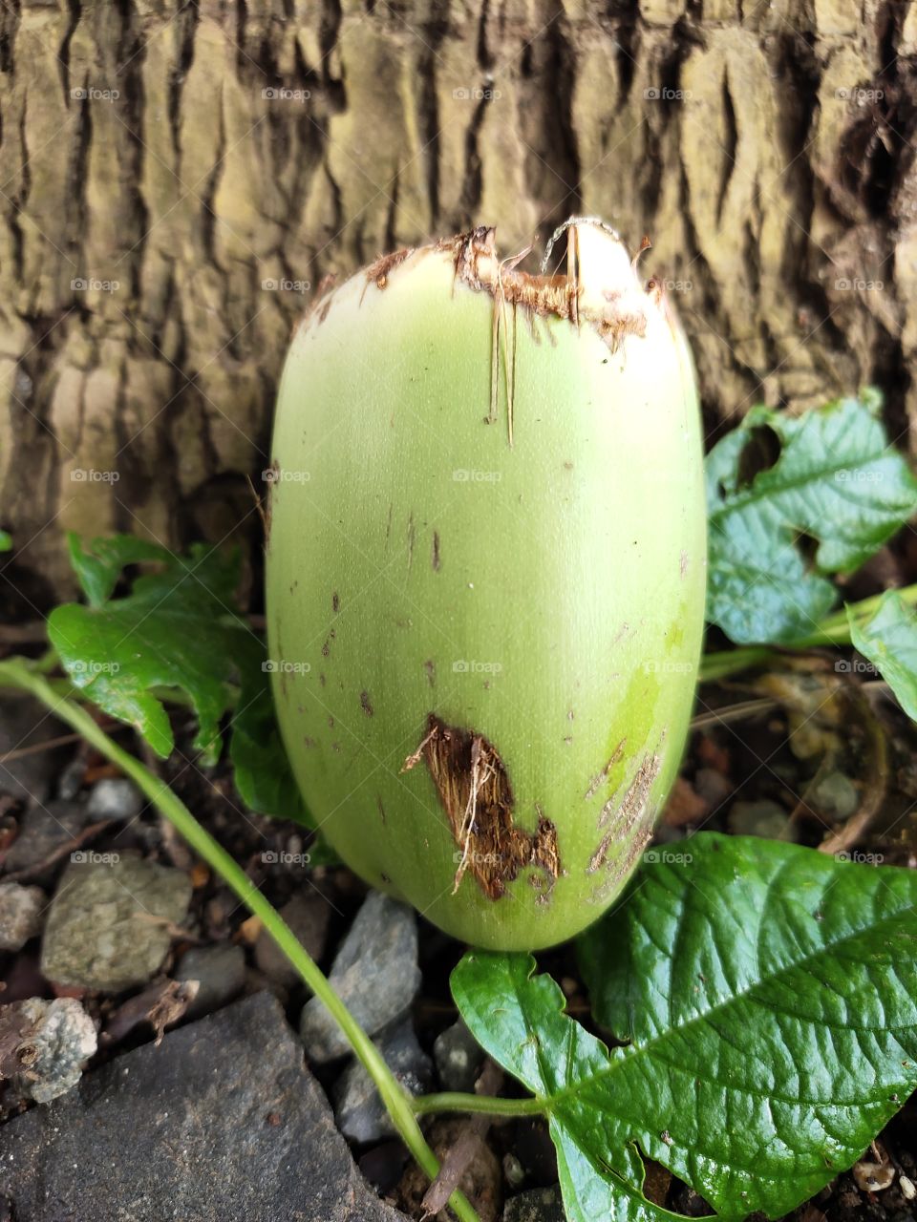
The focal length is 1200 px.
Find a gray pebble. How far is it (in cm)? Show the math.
Pixel: (112, 921)
Edges: (46, 978), (174, 869)
Size in the image = √((174 − 46)² + (978 − 869)²) = 168 px
True size ≈ 5.4 cm
Distance = focal length × true size / size in the image = 1200 × 5.4 / 168 = 38.6 cm
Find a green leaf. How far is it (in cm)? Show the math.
Pixel: (178, 658)
Edges: (73, 536), (307, 824)
Size in the image = √((307 − 73)² + (824 − 536)²) = 371 px
True size ≈ 12.3 cm
Distance = focal length × true size / size in the image = 1200 × 12.3 / 371 = 39.8 cm
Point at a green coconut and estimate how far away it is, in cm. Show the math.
Pixel: (487, 577)
Edges: (487, 230), (487, 943)
Size in the image = 943 − 230 = 713 px
True size ≈ 19.6 cm
Distance = focal length × true size / size in the image = 1200 × 19.6 / 713 = 33.0 cm
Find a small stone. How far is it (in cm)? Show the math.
Pixel: (367, 977)
Edges: (319, 1063), (406, 906)
Size in the image = √((406 − 319)² + (1063 − 906)²) = 179 px
True size ≈ 5.7 cm
Distance = focal length × true size / size in the image = 1200 × 5.7 / 179 = 38.2 cm
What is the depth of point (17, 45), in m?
0.421
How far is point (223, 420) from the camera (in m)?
0.431
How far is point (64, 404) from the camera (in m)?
0.431
